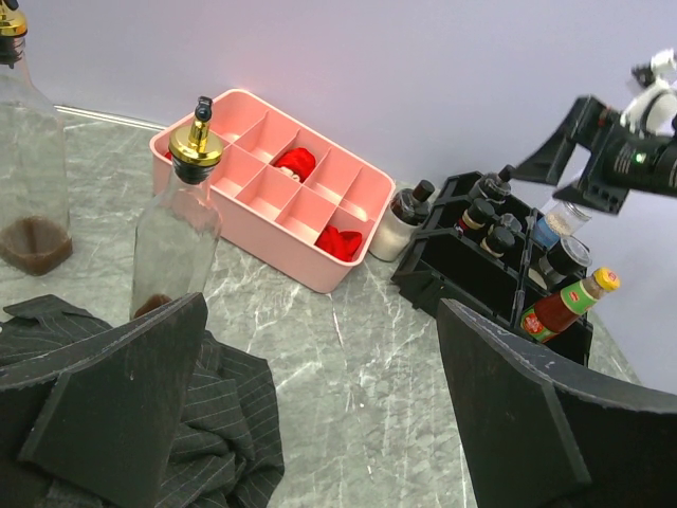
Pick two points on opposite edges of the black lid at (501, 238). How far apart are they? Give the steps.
Physical size ≈ 4.4 cm
Opposite edges: (491, 250), (509, 231)
Apparent size = √((509 - 491)² + (250 - 231)²) = 26 px
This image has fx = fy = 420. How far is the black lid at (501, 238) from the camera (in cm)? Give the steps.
Distance = focal length × physical size / apparent size = 420 × 4.4 / 26 = 71.1 cm
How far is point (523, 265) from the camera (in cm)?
68.1
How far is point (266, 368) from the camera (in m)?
0.467
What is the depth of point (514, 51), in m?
0.683
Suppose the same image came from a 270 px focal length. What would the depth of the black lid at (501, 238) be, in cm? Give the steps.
Distance = focal length × physical size / apparent size = 270 × 4.4 / 26 = 45.7 cm
